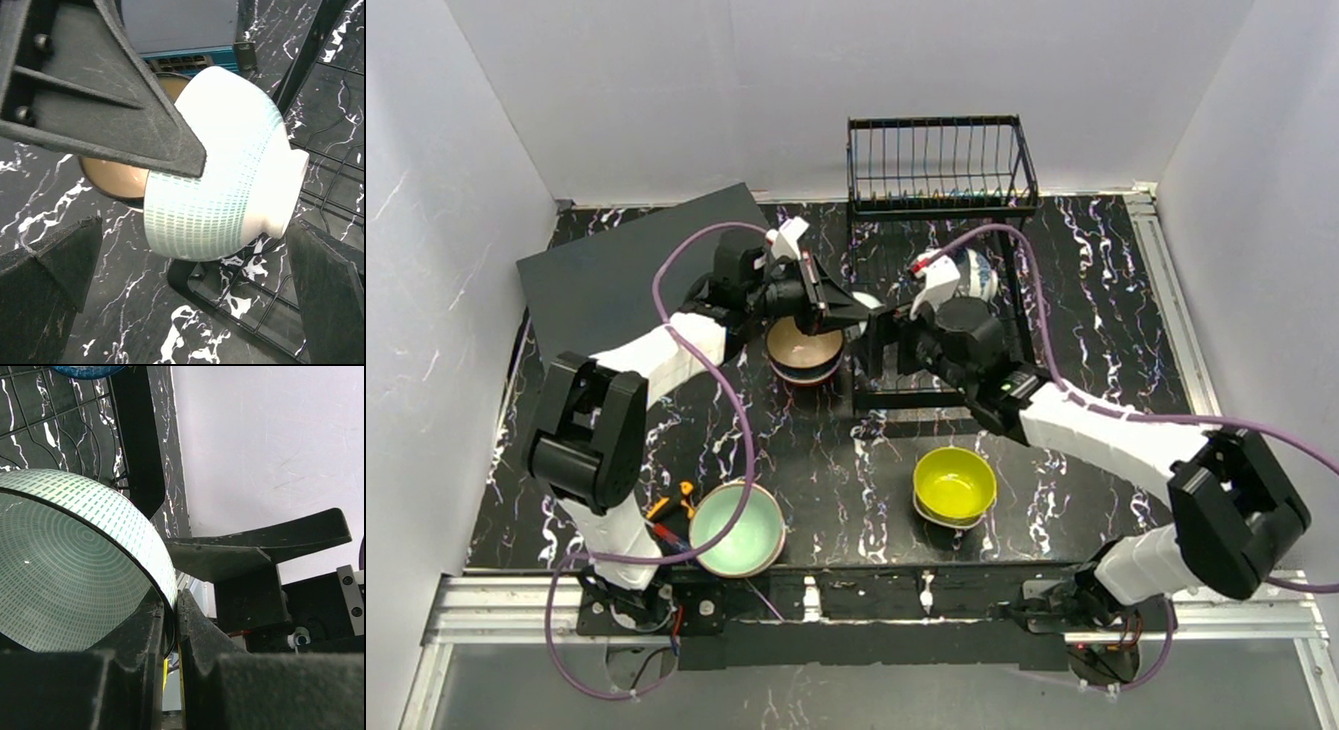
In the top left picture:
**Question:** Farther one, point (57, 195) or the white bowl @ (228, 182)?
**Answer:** point (57, 195)

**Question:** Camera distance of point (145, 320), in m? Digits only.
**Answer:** 0.308

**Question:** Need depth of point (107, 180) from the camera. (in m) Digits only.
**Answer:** 0.261

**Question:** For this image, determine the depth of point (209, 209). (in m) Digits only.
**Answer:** 0.141

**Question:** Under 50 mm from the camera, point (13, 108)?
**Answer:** no

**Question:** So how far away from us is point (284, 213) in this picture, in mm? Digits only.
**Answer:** 152

